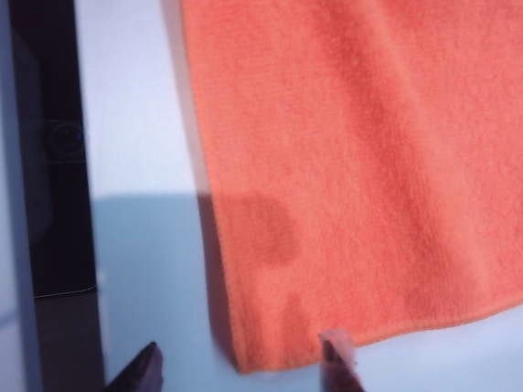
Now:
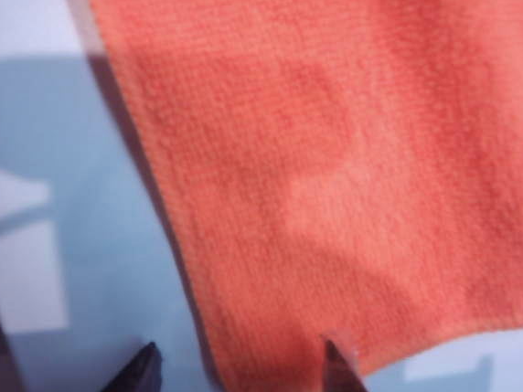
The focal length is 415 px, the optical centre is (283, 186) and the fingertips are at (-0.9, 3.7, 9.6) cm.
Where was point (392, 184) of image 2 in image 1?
[355, 218]
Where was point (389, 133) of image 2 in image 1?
[354, 185]
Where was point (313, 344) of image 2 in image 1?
[298, 327]
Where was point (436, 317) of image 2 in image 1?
[384, 317]
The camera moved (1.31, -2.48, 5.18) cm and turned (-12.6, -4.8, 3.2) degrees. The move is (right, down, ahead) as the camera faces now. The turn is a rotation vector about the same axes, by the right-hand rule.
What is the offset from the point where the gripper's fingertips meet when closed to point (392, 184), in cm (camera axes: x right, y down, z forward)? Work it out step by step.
Match in image 1: (355, 218)
Lens distortion: small
Corrected for the turn = (355, 218) rotated by (12.6, 4.8, -3.2) degrees = (391, 121)
Parallax in y = 121 - 184 = -63 px
Pixels from centre = 121 - 186 = -65 px
Depth = (focal length × move down - pixels from centre × move ahead) / parallax = (415 × (-2.48) - (-65) × 5.18) / (-63) = (-1029.2 - (-336.7)) / (-63) = -692.5 / (-63) = 11.0 cm
Right of the camera = (x - centre x) × depth / focal length = (392 - 283) × 11.0 / 415 = 2.9 cm
Down from the camera = (y - centre y) × depth / focal length = (184 - 186) × 11.0 / 415 = -0.1 cm
Offset = (right, down, depth) - fingertips = (2.9, -0.1, 11.0) - (-0.9, 3.7, 9.6) = (3.8, -3.8, 1.4) cm
Between the fingers? no
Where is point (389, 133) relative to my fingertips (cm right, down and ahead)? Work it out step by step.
Match in image 1: (354, 185)
Lens distortion: small
Corrected for the turn = (354, 185) rotated by (12.6, 4.8, -3.2) degrees = (390, 86)
Parallax in y = 86 - 133 = -47 px
Pixels from centre = 86 - 186 = -100 px
Depth = (focal length × move down - pixels from centre × move ahead) / parallax = (415 × (-2.48) - (-100) × 5.18) / (-47) = (-1029.2 - (-518)) / (-47) = -511.2 / (-47) = 10.9 cm
Right of the camera = (x - centre x) × depth / focal length = (389 - 283) × 10.9 / 415 = 2.8 cm
Down from the camera = (y - centre y) × depth / focal length = (133 - 186) × 10.9 / 415 = -1.4 cm
Offset = (right, down, depth) - fingertips = (2.8, -1.4, 10.9) - (-0.9, 3.7, 9.6) = (3.7, -5.1, 1.3) cm
Between the fingers? no
